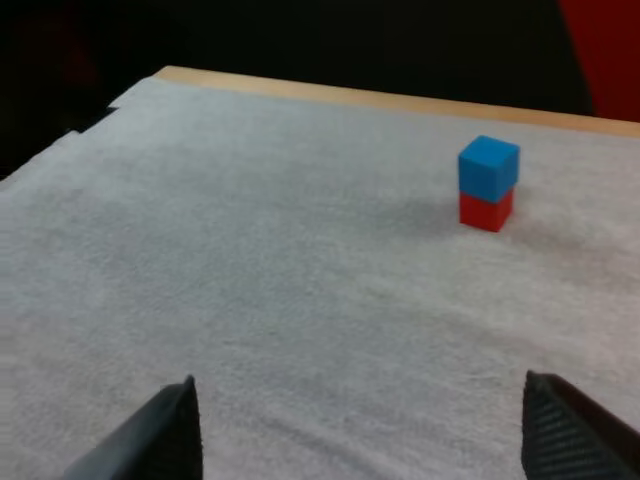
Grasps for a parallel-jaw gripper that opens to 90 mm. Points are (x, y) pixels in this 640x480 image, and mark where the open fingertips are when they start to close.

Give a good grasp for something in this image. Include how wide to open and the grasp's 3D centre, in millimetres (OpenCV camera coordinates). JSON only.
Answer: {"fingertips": [[457, 169], [519, 188]], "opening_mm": 64, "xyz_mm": [148, -66, 566]}

